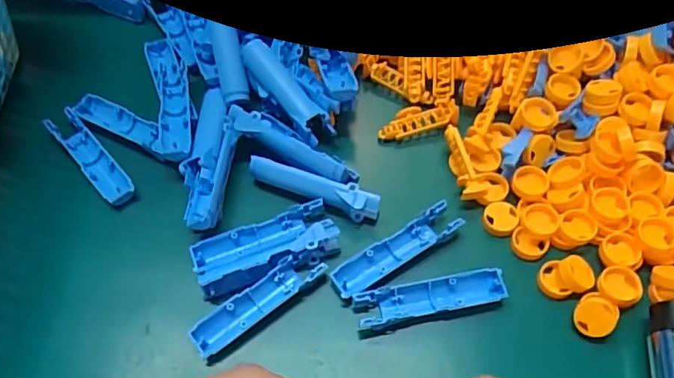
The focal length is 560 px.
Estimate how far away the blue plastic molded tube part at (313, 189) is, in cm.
31.9
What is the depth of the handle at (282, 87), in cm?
34.0
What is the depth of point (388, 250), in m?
0.299
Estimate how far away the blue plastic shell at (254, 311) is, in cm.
29.3
